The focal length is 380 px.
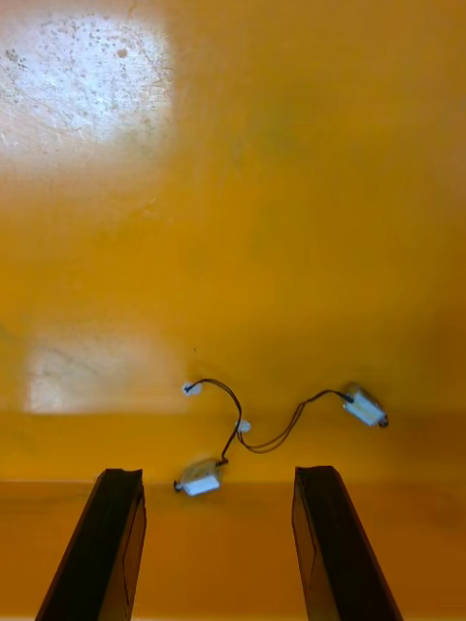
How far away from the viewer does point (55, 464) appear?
214 millimetres

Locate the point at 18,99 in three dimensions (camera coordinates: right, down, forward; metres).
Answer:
(-0.076, -0.075, 0.141)

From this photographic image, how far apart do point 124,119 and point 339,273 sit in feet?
0.354

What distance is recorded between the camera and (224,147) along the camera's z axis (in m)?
0.148

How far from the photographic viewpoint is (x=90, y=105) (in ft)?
0.465

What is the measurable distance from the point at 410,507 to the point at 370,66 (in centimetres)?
21.8

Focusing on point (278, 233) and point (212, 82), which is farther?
point (278, 233)

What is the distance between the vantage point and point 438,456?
21.0 centimetres

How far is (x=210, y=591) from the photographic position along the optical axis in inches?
6.74

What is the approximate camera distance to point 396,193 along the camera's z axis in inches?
6.12

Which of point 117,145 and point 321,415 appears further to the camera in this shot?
point 321,415

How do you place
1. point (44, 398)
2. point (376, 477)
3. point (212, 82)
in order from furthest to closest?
point (376, 477), point (44, 398), point (212, 82)

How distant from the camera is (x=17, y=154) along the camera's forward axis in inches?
5.84

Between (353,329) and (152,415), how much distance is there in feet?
0.364

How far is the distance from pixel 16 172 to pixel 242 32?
101 millimetres

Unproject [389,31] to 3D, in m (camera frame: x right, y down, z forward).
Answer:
(0.059, -0.096, 0.133)

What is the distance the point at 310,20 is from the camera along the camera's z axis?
13.2 centimetres
